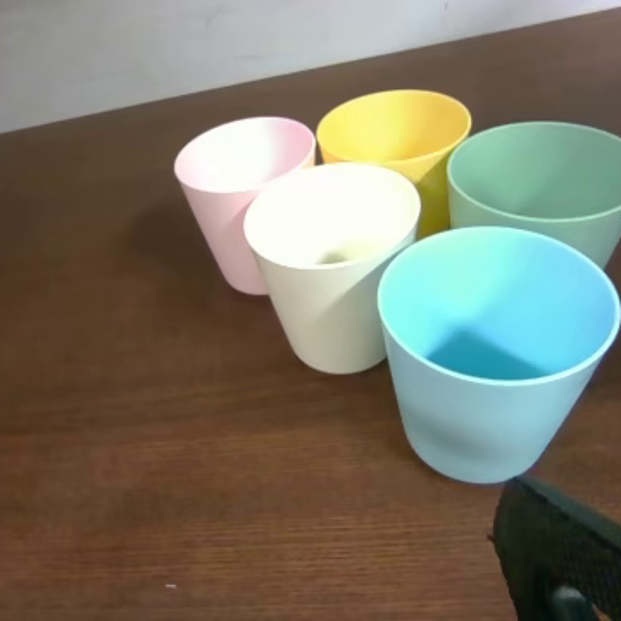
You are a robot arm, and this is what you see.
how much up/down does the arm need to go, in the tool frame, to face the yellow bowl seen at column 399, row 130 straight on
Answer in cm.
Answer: up by 2.4 cm
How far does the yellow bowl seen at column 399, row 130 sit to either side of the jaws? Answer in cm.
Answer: right by 9.3 cm
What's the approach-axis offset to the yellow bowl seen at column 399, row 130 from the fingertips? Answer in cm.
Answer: 26.3 cm
